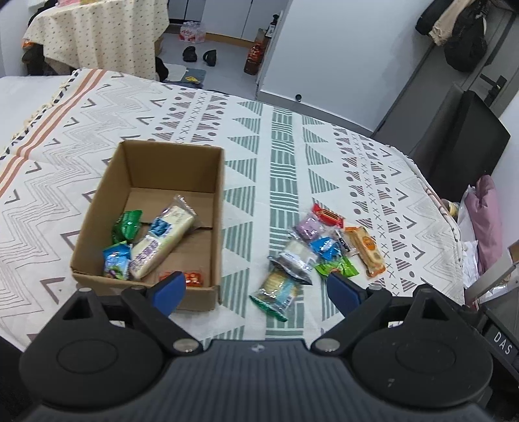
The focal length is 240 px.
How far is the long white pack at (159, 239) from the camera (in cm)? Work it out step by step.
True size ≈ 3.8 cm
Edges: (148, 230), (171, 250)
Size in the image = √((171 − 148)² + (250 − 230)²) = 30 px
Distance = focal length × true size ÷ size in the image = 240 × 3.8 ÷ 30 = 30.4 cm
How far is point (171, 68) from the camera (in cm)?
147.1
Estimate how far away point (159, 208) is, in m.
0.34
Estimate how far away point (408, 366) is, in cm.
4.4
